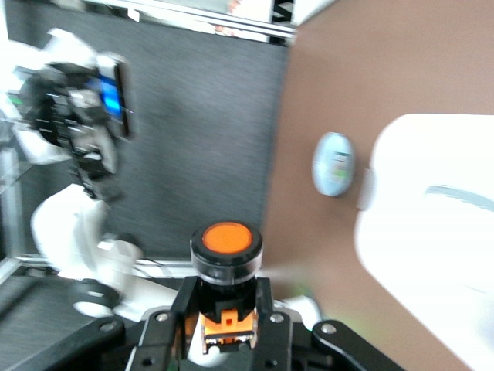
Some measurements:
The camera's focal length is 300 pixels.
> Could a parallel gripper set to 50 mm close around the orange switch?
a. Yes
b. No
a. Yes
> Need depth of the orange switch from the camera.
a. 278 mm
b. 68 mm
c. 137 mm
c. 137 mm
